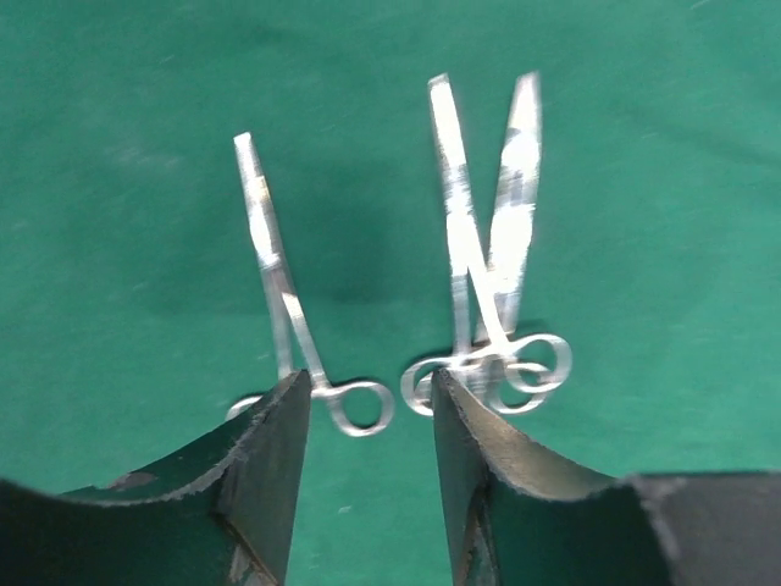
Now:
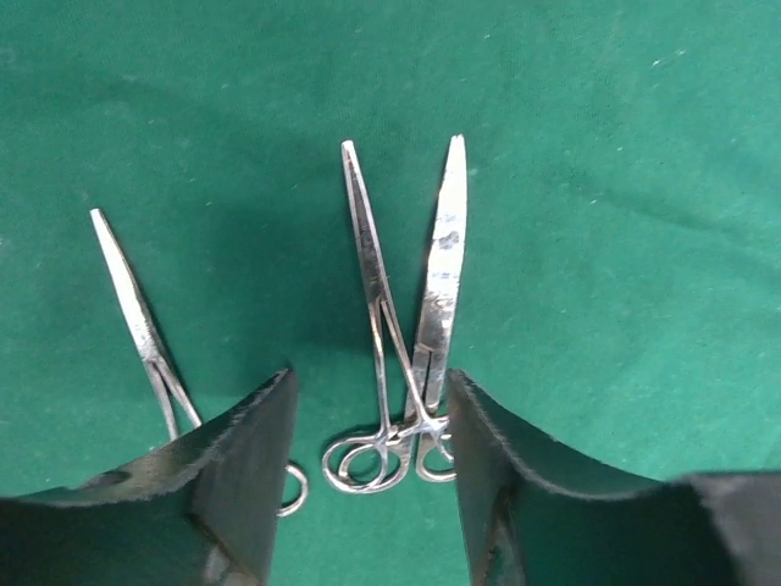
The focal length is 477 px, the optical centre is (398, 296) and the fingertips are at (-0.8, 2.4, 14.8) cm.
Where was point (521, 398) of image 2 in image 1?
[587, 330]
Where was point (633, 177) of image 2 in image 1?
[687, 110]
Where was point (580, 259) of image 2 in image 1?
[641, 190]
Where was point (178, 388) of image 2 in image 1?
[291, 299]
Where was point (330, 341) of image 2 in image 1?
[420, 259]
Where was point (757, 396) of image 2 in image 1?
out of view
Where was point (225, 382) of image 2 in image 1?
[331, 294]
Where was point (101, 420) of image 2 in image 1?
[228, 325]
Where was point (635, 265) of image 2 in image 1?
[693, 198]
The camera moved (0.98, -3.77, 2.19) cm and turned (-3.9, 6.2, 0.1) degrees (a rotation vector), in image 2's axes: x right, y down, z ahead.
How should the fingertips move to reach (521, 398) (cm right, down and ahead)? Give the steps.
Same point in image 1: (587, 330)
Lens distortion: small
Corrected for the turn = (587, 330) rotated by (3.9, -6.2, -0.1) degrees = (529, 297)
Parallax in y = 297 − 398 = -101 px
Pixels from centre = 297 − 296 = 1 px
Depth = (focal length × move down − pixels from centre × move ahead) ÷ parallax = (477 × (-3.77) − 1 × 2.19) ÷ (-101) = (-1798.29 − 2.19) ÷ (-101) = -1800.48 ÷ (-101) = 17.8 cm
Right of the camera = (x − centre x) × depth ÷ focal length = (521 − 398) × 17.8 ÷ 477 = 4.6 cm
Down from the camera = (y − centre y) × depth ÷ focal length = (398 − 296) × 17.8 ÷ 477 = 3.8 cm
From the fingertips = (right, down, depth) − fingertips = (4.6, 3.8, 17.8) − (-0.8, 2.4, 14.8) = (5.4, 1.4, 3.0) cm
Between the fingers? no
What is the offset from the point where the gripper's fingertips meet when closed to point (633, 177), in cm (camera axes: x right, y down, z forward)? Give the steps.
Same point in image 1: (687, 110)
Lens distortion: small
Corrected for the turn = (687, 110) rotated by (3.9, -6.2, -0.1) degrees = (627, 83)
Parallax in y = 83 − 177 = -94 px
Pixels from centre = 83 − 296 = -213 px
Depth = (focal length × move down − pixels from centre × move ahead) ÷ parallax = (477 × (-3.77) − (-213) × 2.19) ÷ (-94) = (-1798.29 − (-466.47)) ÷ (-94) = -1331.82 ÷ (-94) = 14.2 cm
Right of the camera = (x − centre x) × depth ÷ focal length = (633 − 398) × 14.2 ÷ 477 = 7.0 cm
Down from the camera = (y − centre y) × depth ÷ focal length = (177 − 296) × 14.2 ÷ 477 = -3.5 cm
From the fingertips = (right, down, depth) − fingertips = (7.0, -3.5, 14.2) − (-0.8, 2.4, 14.8) = (7.8, -5.9, -0.6) cm
Between the fingers? no
